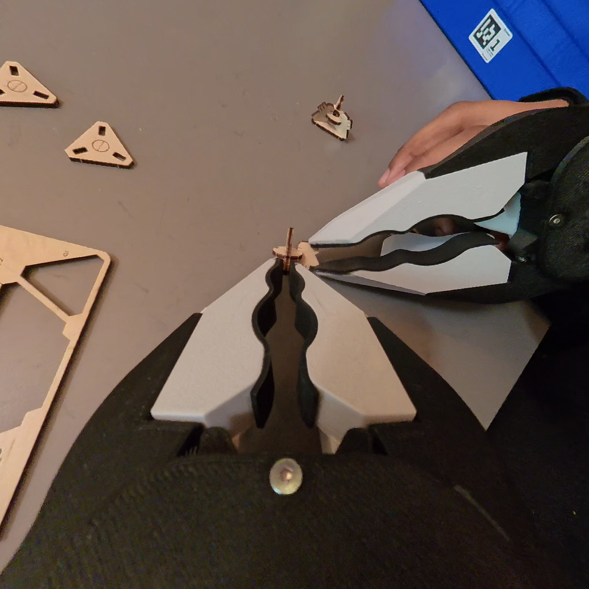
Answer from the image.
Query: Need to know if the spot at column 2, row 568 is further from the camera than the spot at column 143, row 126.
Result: nope
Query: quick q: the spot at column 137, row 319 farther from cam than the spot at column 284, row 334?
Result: nope
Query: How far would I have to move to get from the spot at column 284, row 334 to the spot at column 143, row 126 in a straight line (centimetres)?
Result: 14.9 cm
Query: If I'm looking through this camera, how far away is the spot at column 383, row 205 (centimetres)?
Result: 13.4 cm
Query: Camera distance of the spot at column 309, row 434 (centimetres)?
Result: 14.6 cm
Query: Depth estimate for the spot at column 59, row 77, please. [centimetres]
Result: 14.9 cm
